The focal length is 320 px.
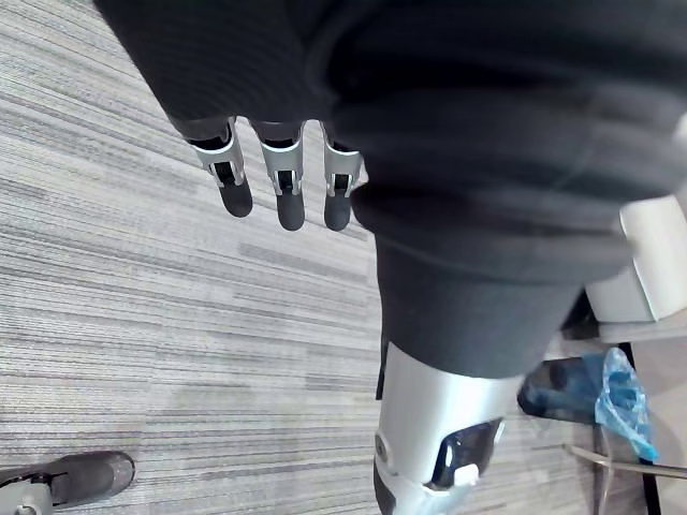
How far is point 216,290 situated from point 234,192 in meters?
0.491

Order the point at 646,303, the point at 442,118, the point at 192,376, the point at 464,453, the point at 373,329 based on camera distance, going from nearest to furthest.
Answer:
1. the point at 442,118
2. the point at 464,453
3. the point at 192,376
4. the point at 373,329
5. the point at 646,303

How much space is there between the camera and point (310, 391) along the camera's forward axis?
2.191ft

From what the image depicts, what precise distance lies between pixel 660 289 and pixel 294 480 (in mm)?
1260

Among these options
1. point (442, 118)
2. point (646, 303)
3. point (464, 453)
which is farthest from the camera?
point (646, 303)

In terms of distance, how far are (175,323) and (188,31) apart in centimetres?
58.7

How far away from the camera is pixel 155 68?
0.235ft

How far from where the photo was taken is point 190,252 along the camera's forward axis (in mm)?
598

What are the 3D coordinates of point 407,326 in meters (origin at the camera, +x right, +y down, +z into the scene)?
(0.012, 0.012, 0.067)

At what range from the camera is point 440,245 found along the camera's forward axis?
0.060 meters

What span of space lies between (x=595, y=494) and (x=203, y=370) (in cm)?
149.8

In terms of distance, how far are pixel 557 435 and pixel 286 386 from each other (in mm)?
1056

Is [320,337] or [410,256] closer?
[410,256]

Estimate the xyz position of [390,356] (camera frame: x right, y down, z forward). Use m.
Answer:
(0.009, 0.021, 0.076)

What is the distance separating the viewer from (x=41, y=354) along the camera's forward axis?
1.520 feet

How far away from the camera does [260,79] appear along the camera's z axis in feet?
0.229

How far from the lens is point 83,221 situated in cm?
52.1

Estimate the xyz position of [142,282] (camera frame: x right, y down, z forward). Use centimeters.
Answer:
(-35.0, 2.7, 54.8)

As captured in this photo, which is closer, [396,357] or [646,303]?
[396,357]

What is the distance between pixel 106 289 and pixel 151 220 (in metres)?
0.135

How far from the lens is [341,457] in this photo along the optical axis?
2.214 ft

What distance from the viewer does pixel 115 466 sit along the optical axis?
0.480 m

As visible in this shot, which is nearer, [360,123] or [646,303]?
[360,123]
